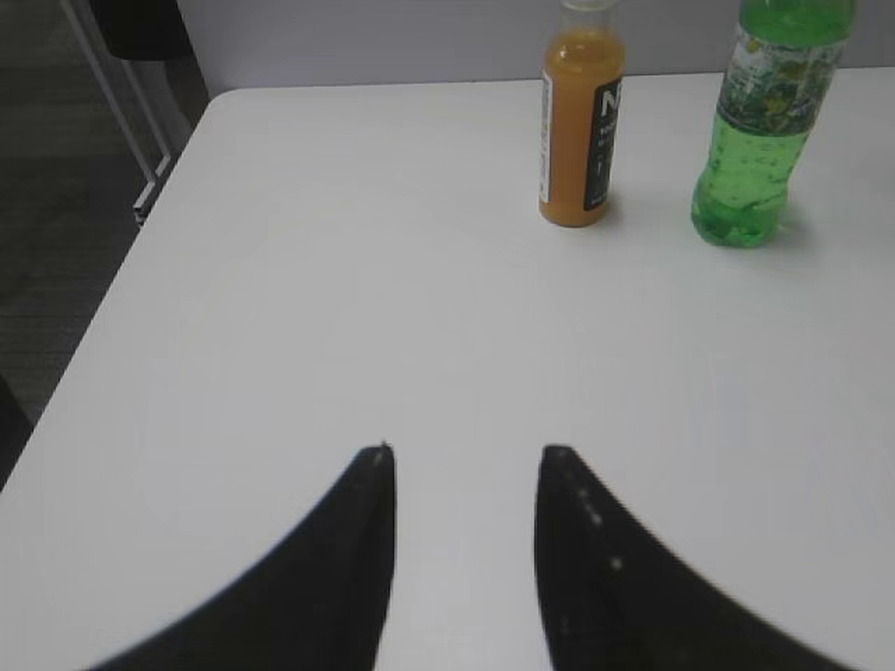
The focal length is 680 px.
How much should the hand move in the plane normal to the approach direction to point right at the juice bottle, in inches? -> 3 inches right / 1 inch up
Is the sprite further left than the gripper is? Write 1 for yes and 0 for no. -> 0
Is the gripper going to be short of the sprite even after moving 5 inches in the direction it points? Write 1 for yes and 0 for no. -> 1
